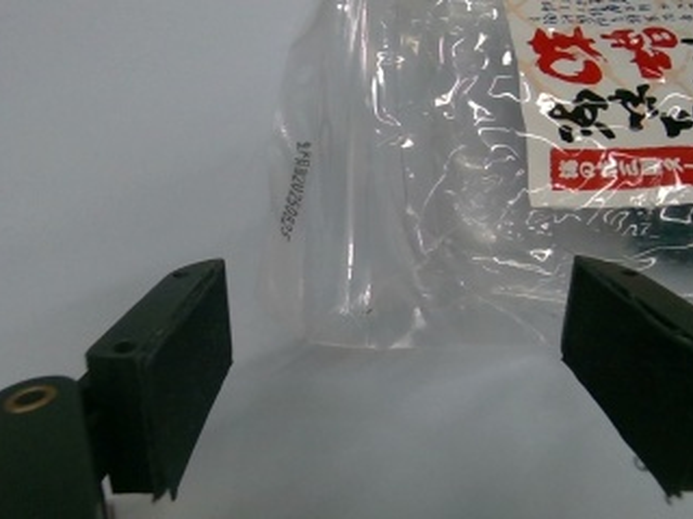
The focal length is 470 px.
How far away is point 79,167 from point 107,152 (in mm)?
11

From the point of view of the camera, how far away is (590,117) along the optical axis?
0.495 ft

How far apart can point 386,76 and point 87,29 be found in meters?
0.13

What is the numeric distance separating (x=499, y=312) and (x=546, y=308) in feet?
0.05

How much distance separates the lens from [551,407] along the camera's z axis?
127 millimetres

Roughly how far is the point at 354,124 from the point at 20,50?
0.455 ft

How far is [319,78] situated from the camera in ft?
0.60

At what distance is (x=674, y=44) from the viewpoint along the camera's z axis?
0.16 metres

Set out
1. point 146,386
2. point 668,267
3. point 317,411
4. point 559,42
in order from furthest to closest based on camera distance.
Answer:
point 559,42, point 668,267, point 317,411, point 146,386

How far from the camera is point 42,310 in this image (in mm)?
138

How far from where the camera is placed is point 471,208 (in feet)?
0.51

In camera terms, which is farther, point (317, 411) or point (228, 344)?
point (317, 411)

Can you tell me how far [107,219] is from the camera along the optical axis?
0.500 ft

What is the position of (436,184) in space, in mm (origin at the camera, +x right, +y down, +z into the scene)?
(31, -25, 160)

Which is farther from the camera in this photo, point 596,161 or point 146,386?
point 596,161

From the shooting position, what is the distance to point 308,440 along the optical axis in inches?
4.82

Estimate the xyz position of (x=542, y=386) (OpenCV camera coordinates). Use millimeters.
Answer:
(54, 35, 129)
